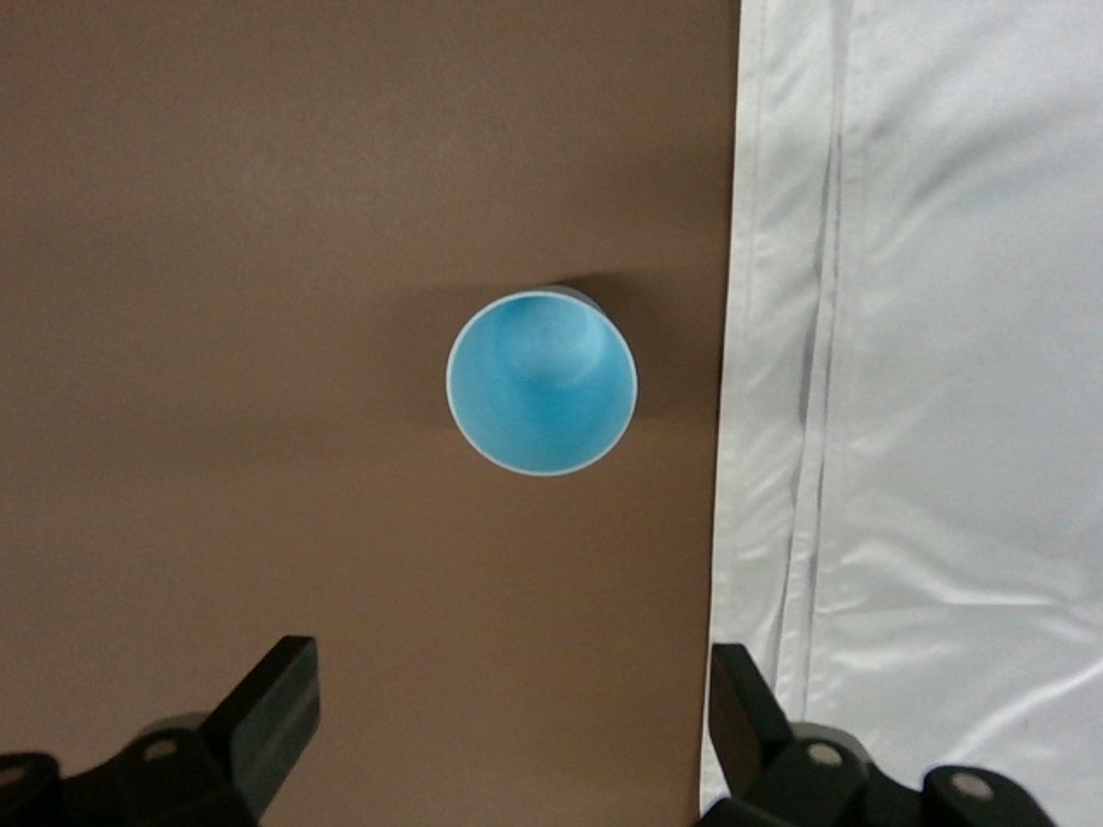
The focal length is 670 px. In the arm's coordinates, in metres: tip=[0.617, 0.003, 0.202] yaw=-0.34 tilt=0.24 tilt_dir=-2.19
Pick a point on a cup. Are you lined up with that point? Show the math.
Cup: at (540, 381)
Going straight down, the gripper lands at: (551, 477)
Error right in the picture ≈ -0.010 m
Error up in the picture ≈ 0.021 m
Picture right, in the arm's axes = (cos(yaw), sin(yaw)) = (cos(-0.34), sin(-0.34)) = (0.943, -0.333)
Picture up, in the arm's axes = (-sin(yaw), cos(yaw)) = (0.333, 0.943)
Move = error right × picture right + error up × picture up = -0.010 × (0.943, -0.333) + 0.021 × (0.333, 0.943) = (-0.002, 0.023) m
New position = tip + move = (0.617, 0.003) + (-0.002, 0.023) = (0.615, 0.026) m
Length of the move = √((-0.002)² + 0.023²) = 0.023 m
Lined up (within 0.02 m)? 0.023 ≥ 0.02, so no
